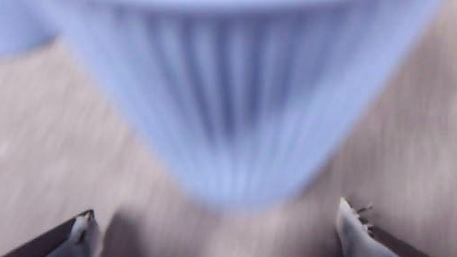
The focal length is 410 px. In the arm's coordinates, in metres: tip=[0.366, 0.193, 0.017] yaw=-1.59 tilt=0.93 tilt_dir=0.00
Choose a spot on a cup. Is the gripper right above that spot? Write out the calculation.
Cup: pixel (233, 109)
Where the gripper would land: (222, 223)
Error right in the picture ≈ 0.003 m
Error up in the picture ≈ -0.007 m (as if seen from straight overhead; perspective puts the point's pixel above the landing spot)
Picture right, in the arm's axes = (cos(yaw), sin(yaw)) = (cos(-1.59), sin(-1.59)) = (-0.019, -1.000)
Picture up, in the arm's axes = (-sin(yaw), cos(yaw)) = (1.000, -0.019)
Move = error right × picture right + error up × picture up = 0.003 × (-0.019, -1.000) + (-0.007) × (1.000, -0.019) = (-0.007, -0.003) m
Target = tip + move = (0.366, 0.193) + (-0.007, -0.003) = (0.359, 0.190) m
Distance to move = √((-0.007)² + (-0.003)²) = 0.008 m
Lined up (within 0.02 m)? 0.008 < 0.02, so yes
